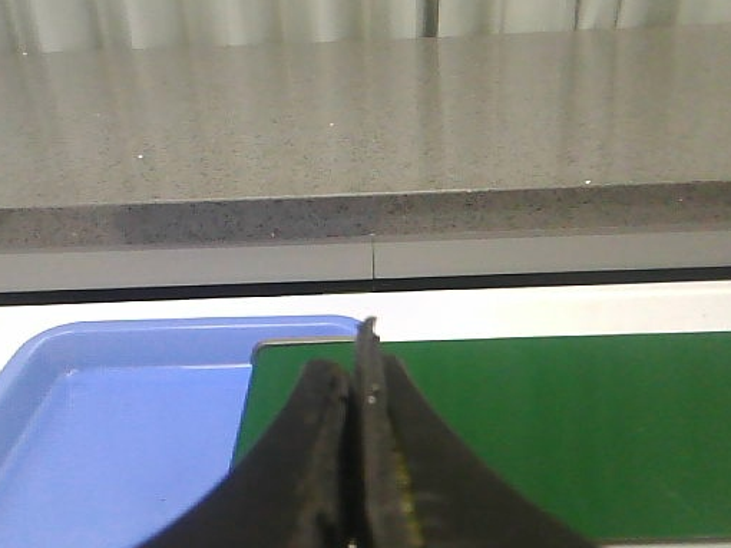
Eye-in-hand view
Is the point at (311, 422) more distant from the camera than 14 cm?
nope
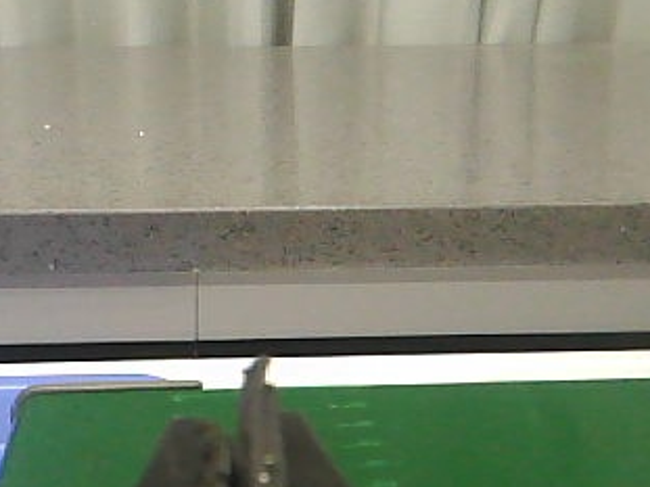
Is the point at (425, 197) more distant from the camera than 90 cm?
nope
